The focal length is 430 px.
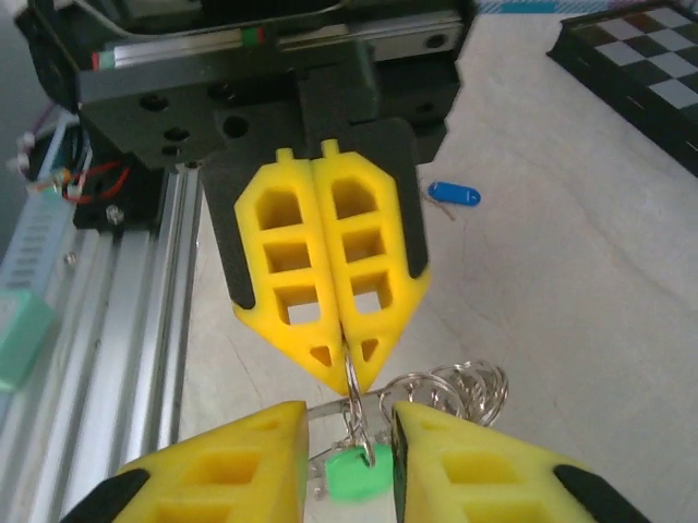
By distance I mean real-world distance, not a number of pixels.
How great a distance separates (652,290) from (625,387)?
98 mm

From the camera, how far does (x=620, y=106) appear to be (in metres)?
0.475

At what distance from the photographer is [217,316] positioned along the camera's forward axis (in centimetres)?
32.1

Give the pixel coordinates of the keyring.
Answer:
[464,388]

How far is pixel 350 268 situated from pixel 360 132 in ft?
0.109

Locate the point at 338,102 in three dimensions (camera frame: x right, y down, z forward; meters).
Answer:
(-0.001, -0.039, 0.104)

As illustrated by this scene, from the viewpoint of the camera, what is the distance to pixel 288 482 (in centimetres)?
6.7

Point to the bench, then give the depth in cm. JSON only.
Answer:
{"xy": [545, 274], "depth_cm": 35.7}

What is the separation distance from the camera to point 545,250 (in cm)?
37.1

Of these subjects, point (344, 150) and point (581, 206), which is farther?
point (581, 206)

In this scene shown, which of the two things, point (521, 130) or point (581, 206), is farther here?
point (521, 130)

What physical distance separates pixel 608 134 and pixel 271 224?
1.589ft

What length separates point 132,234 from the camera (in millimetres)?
361

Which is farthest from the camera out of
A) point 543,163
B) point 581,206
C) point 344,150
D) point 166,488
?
point 543,163

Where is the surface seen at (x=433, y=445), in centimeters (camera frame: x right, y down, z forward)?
(1.5, 3.0, 7.0)

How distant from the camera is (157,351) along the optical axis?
0.306 m

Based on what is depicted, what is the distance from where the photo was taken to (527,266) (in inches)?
14.17

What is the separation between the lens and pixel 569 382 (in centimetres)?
30.5

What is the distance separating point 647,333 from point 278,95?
1.142 feet
